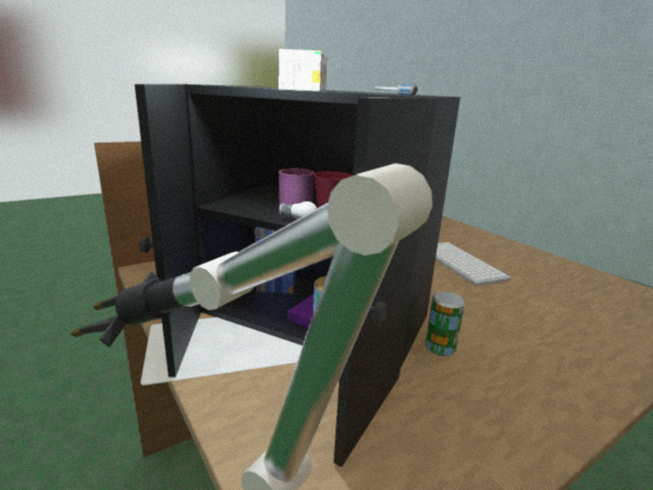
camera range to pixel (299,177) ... 84.1cm
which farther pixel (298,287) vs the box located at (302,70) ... pixel (298,287)
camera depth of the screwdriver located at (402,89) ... 77.1cm
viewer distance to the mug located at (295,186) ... 84.7cm
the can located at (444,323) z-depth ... 83.5cm
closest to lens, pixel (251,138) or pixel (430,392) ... pixel (430,392)
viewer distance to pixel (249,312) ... 96.1cm
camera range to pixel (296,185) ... 84.6cm
